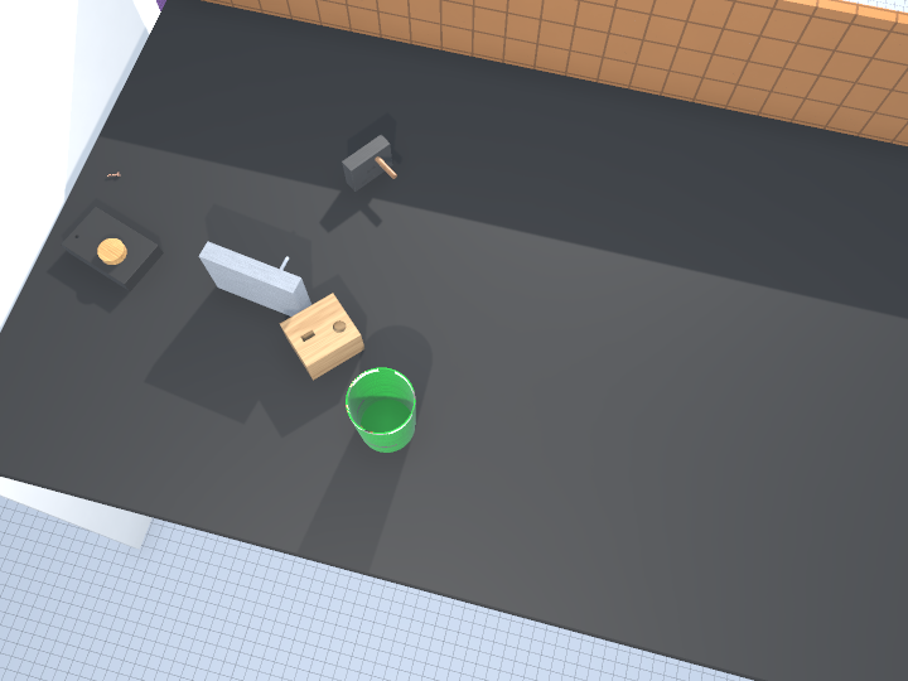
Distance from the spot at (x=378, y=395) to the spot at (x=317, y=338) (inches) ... 4.5 inches
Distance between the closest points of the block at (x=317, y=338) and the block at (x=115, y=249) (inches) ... 9.4 inches
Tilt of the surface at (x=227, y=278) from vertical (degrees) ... 0 degrees
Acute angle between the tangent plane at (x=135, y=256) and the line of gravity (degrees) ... 90 degrees
